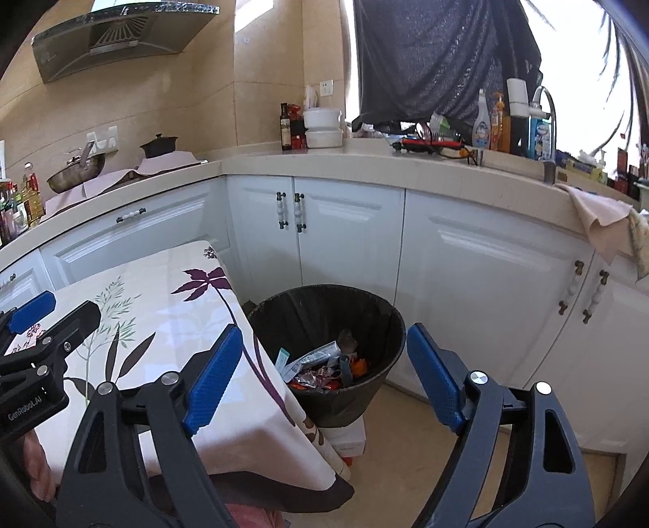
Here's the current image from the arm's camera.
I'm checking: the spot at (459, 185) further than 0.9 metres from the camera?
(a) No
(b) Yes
(a)

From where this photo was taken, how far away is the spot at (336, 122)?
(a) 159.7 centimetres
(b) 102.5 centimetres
(b)

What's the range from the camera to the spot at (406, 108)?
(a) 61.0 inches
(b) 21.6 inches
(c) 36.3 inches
(c)

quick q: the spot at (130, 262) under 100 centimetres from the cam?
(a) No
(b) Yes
(b)

